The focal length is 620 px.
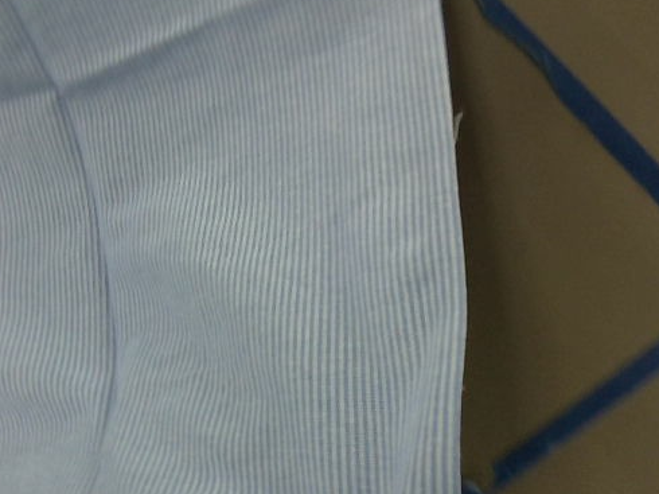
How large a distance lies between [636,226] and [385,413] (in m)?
0.117

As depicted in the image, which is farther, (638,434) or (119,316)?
(119,316)

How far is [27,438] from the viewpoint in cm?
28.4

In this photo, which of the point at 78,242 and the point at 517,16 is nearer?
the point at 517,16

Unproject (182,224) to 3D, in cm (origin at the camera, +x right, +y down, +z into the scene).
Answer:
(-6.1, -1.0, 26.1)

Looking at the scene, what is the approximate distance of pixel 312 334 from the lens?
232 millimetres

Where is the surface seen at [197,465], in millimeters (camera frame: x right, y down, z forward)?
(-50, 82, 235)

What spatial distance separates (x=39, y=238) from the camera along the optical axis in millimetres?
280

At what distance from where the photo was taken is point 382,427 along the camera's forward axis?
20.1cm

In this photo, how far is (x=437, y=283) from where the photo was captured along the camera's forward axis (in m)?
0.222

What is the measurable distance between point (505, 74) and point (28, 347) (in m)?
0.234

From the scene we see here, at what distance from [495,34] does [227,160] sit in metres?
0.117

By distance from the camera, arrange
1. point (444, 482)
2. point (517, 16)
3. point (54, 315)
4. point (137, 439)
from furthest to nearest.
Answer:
point (54, 315), point (137, 439), point (517, 16), point (444, 482)

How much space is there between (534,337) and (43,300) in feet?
0.694

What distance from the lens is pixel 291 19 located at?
0.250m

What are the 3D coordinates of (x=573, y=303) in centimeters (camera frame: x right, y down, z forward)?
(9.3, 2.2, 23.5)

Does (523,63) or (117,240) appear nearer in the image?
(523,63)

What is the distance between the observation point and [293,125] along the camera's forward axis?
253mm

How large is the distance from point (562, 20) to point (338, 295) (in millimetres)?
132

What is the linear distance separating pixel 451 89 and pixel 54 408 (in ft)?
0.716

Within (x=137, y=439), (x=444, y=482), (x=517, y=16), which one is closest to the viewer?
(x=444, y=482)

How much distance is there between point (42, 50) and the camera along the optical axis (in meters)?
0.272

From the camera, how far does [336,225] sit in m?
0.244
